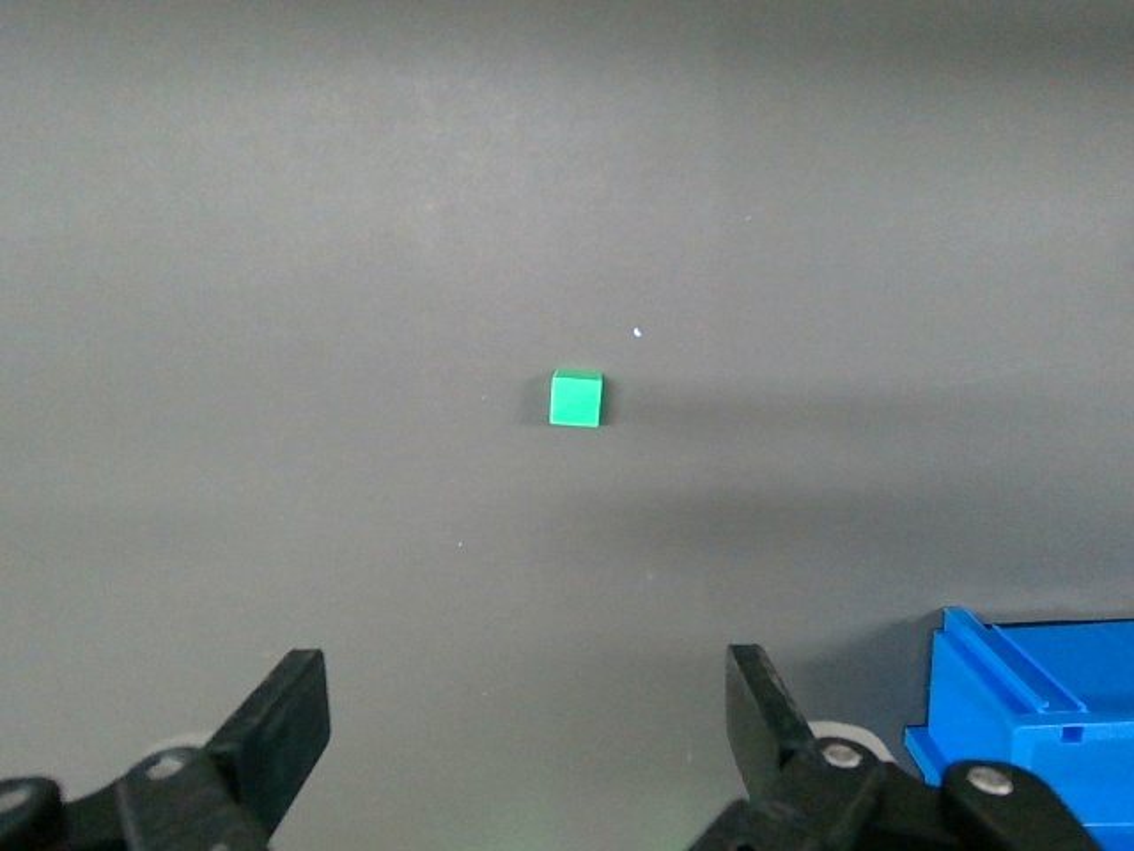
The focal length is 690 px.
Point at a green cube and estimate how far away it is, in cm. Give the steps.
Pixel: (576, 390)
Edge pixels: (573, 426), (578, 371)
Apparent span = √((578 - 573)² + (426 - 371)²) = 55 px
Actual span ≈ 4.0 cm
Depth = focal length · actual span / apparent span = 690 · 4.0 / 55 = 50.2 cm
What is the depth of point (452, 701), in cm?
60.5
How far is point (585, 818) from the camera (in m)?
0.63
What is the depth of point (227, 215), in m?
0.51
